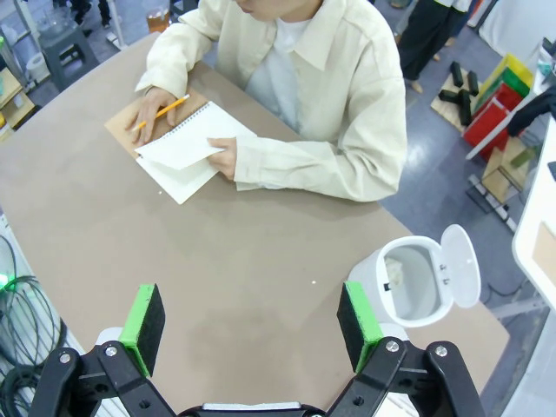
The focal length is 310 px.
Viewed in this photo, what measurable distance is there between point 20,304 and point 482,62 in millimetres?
3587

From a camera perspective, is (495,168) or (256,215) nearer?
(256,215)

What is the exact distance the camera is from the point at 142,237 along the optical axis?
53.1 cm

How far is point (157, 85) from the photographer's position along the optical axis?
588 mm

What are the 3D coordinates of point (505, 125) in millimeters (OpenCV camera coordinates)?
(1301, -516, 1419)

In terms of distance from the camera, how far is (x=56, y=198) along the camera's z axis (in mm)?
535

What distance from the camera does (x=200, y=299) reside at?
0.506m

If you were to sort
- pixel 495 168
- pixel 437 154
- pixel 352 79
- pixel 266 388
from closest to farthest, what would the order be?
pixel 266 388 < pixel 352 79 < pixel 495 168 < pixel 437 154

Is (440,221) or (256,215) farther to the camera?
(440,221)

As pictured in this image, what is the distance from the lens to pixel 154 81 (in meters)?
0.588

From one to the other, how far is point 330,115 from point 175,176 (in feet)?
1.064

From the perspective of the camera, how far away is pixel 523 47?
2247mm

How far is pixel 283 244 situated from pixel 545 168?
93.7 cm

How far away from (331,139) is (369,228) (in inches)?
8.30

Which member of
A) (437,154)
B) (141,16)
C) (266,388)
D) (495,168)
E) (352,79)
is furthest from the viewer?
(141,16)

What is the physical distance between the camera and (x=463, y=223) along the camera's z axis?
64.48 inches

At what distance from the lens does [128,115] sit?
620 mm

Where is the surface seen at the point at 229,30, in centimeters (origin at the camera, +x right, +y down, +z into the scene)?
(-10.8, -42.0, 62.7)

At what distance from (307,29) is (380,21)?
13.3cm

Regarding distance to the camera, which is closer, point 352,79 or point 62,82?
point 352,79

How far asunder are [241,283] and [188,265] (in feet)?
0.317

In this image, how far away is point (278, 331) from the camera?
500 millimetres

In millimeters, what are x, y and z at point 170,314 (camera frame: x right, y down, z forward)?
(-179, 166, 490)
